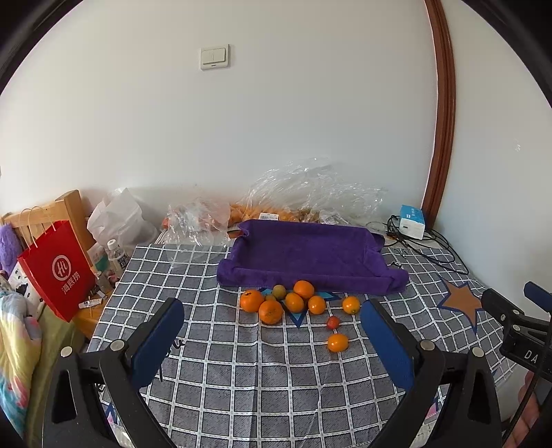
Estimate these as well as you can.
Kindly provide the distance between the surface at (266, 391) and the surface at (415, 253). Give it in centimeters. Round it.
=> 53
Q: distance between the surface at (410, 270) and the surface at (396, 317)? Give it in centimeters. Round it.
=> 17
Need depth of the surface at (242, 360) from the camera. Give it in centimeters. Round it.
=> 27
Based on this photo, what's the distance between the surface at (364, 201) and the surface at (437, 128)? Give it in centimeters. Round it.
=> 45
How far away from the viewer does the surface at (415, 253) sit? Give it in centimeters. Round it.
=> 51
I want to know how far the surface at (410, 270) is from the camera. Give it in centimeters. Round it.
=> 44
